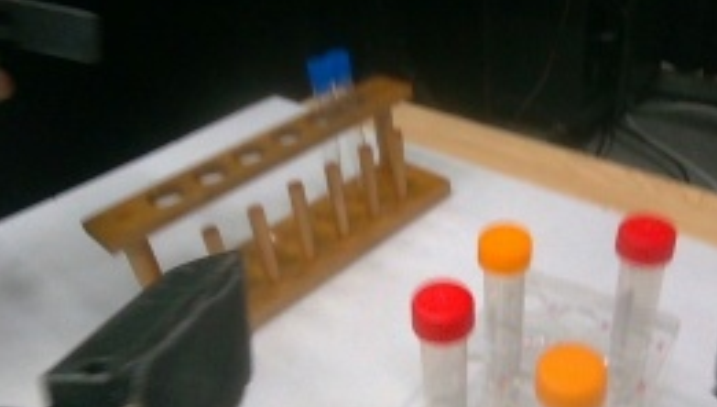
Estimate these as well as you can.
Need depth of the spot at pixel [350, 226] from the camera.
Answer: 43.2 cm
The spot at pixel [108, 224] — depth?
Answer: 34.4 cm
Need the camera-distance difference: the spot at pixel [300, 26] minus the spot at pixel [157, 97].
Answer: 38.0 cm
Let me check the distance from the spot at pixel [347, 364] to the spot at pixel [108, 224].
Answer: 15.3 cm
